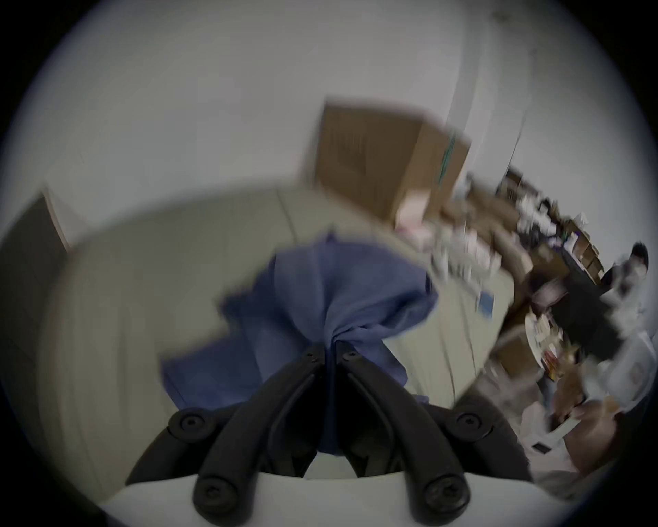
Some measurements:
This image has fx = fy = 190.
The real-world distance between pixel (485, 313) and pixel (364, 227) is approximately 521 mm.
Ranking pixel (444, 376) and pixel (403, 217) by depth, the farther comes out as pixel (403, 217).
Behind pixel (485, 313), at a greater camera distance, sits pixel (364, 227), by 213 mm.
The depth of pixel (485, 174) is 1801 mm.
